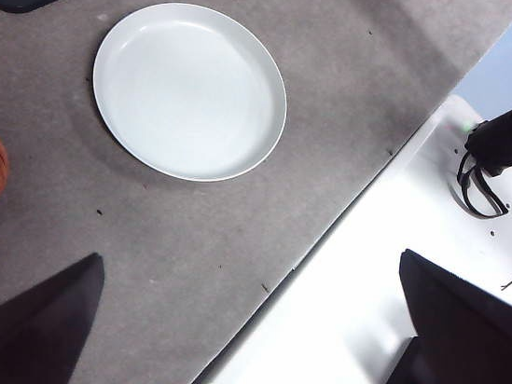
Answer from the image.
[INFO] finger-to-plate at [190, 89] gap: 316 mm
